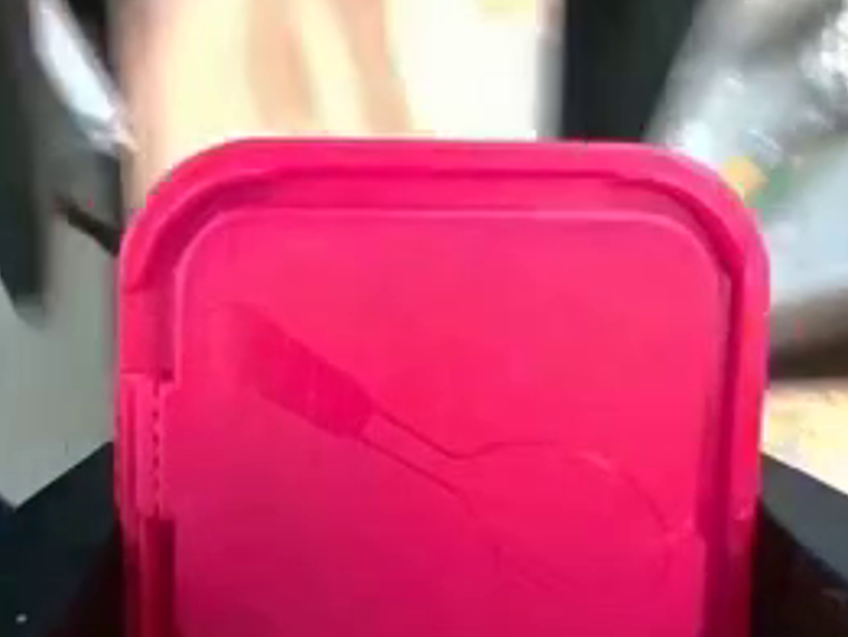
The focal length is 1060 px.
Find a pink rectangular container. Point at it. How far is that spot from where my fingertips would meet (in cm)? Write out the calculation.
Where the fingertips would meet: at (421, 468), depth ≈ 10.9 cm
Pink rectangular container: at (446, 326), depth ≈ 7.5 cm
Forward = object depth - fingertip depth = 7.5 - 10.9 = -3.4 cm
Right of the fingertips ≈ -0.2 cm
Down from the fingertips ≈ -1.6 cm
Straight-line distance = sqrt(forward^2 + right^2 + down^2) = sqrt((-3.4)^2 + (-0.2)^2 + (-1.6)^2) = 3.8 cm
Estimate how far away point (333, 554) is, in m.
0.076
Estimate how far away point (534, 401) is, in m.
0.075
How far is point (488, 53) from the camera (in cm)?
52.9
